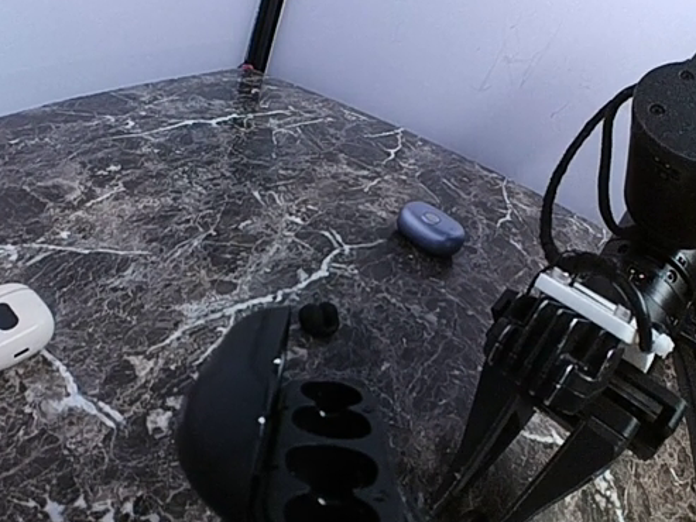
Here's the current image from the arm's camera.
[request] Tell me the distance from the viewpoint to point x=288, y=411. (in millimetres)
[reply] The camera is 94 millimetres from point x=288, y=411.
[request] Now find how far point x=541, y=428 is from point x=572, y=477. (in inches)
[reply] The distance is about 4.6 inches.
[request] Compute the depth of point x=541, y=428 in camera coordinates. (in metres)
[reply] Its depth is about 0.280 metres.
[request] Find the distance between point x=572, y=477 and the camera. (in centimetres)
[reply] Around 16.8 centimetres.
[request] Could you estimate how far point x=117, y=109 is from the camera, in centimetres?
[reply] I'd say 48.3 centimetres.
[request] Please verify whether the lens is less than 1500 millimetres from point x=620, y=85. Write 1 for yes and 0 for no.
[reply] 1
